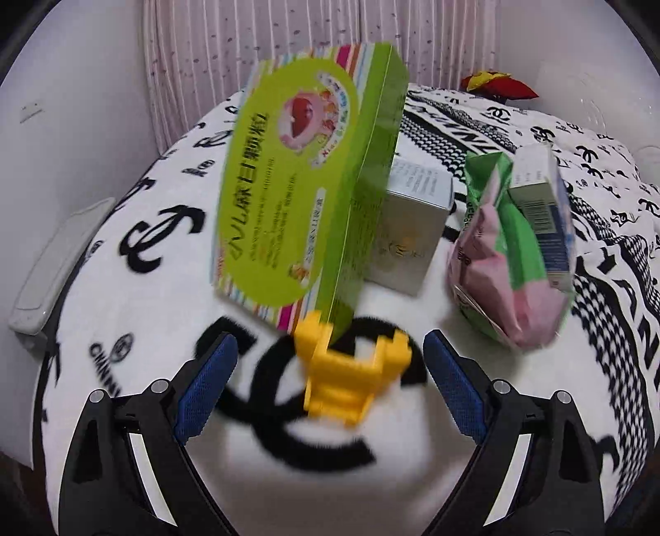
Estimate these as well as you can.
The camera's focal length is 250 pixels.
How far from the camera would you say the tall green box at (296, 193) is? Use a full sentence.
The camera is separated from the tall green box at (296, 193) by 0.103 m.
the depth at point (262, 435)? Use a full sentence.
From the viewpoint of this photo, point (262, 435) is 0.095 m away.
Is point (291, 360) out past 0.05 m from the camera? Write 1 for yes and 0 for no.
1
